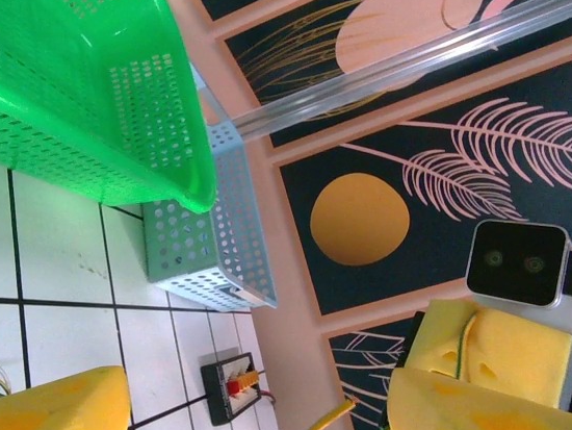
<question>Nudging the green basket at pixel (61, 83) so it sits further from the image's vertical centre line means moving it which way, right or left?</question>
<answer>left</answer>
<question>If the green basket at pixel (61, 83) were pushed a little toward the right edge of the frame, would it get farther from the centre?</question>
<answer>no</answer>
